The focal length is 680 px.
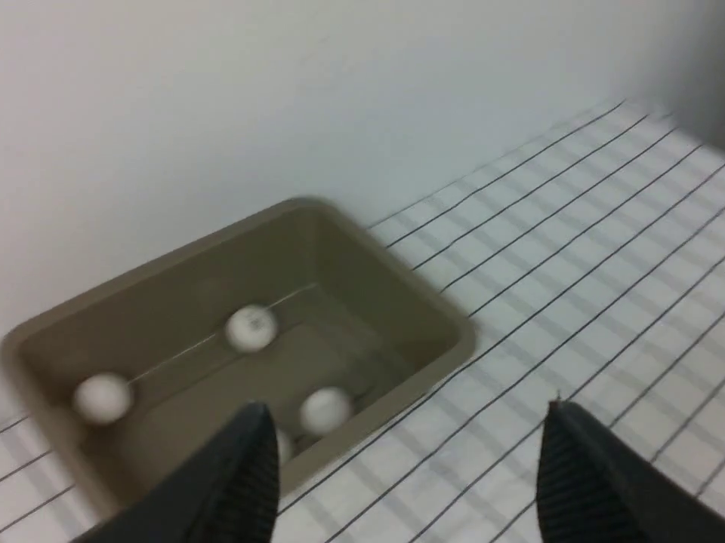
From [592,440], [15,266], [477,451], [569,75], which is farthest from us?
[569,75]

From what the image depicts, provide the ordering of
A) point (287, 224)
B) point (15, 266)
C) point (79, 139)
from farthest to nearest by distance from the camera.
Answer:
1. point (287, 224)
2. point (15, 266)
3. point (79, 139)

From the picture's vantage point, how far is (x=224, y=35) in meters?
0.477

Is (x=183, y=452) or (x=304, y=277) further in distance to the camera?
(x=304, y=277)

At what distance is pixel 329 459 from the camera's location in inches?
17.73

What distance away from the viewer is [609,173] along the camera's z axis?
2.698 feet

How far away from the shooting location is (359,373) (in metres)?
0.607

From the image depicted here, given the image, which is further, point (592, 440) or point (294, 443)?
point (294, 443)

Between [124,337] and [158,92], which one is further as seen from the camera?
[124,337]

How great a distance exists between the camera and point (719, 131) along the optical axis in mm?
1189

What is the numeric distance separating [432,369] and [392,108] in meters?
0.255

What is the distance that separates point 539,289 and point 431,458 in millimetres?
226

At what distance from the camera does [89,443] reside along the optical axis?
0.542 meters

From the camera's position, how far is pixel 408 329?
583 mm

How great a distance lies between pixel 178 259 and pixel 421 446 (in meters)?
0.250

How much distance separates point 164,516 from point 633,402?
0.577 meters

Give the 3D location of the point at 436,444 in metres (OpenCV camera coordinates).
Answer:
(0.060, 0.142, 0.556)

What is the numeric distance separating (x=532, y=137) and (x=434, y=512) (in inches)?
18.86

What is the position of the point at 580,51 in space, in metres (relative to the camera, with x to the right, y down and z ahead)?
(0.242, -0.245, 0.753)

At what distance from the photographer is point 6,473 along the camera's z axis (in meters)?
0.541

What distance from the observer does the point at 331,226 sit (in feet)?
2.029

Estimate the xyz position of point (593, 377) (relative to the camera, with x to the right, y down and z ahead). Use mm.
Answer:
(208, 96, 606)

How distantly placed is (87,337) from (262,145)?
8.08 inches
